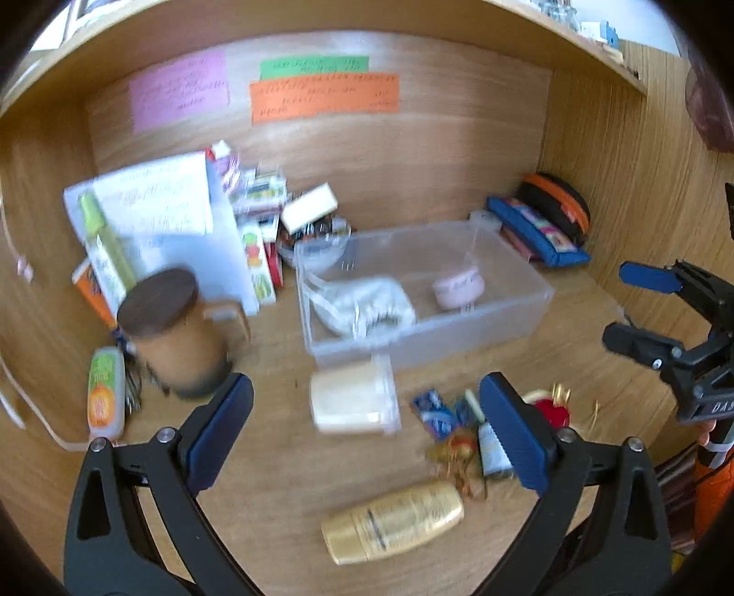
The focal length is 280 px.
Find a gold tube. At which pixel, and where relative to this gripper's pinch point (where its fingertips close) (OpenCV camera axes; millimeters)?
(395, 523), offset (20, 123, 18)

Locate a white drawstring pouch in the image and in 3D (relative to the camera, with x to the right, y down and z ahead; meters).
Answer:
(367, 303), at (0.001, 0.007, 0.283)

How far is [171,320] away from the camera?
0.589 ft

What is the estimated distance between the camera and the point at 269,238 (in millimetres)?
312

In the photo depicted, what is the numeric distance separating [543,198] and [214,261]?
20.21 inches

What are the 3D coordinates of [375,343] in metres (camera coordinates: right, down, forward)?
(0.007, 0.038, 0.227)

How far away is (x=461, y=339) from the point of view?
0.263 m

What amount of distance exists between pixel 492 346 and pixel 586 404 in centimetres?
13.9

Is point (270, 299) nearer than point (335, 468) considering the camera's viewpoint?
No

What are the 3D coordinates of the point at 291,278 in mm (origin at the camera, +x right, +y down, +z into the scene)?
(-108, -25, 393)

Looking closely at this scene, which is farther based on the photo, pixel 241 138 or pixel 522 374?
pixel 241 138

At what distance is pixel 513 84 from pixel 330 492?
0.623m

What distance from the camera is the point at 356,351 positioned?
0.229 metres

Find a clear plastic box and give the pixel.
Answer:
[528,317]

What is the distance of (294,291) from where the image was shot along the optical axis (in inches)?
14.70

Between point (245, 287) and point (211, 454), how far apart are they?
10.99 inches

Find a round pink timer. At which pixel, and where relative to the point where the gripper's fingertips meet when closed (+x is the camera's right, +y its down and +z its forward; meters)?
(459, 287), offset (0.099, -0.045, 0.159)

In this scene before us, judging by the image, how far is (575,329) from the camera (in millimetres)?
311

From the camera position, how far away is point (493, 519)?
0.159m

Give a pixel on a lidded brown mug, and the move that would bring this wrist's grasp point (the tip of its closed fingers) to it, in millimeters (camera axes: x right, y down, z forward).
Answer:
(175, 330), offset (-153, -8, 56)

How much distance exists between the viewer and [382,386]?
0.640 feet

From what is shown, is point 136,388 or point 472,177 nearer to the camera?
point 136,388
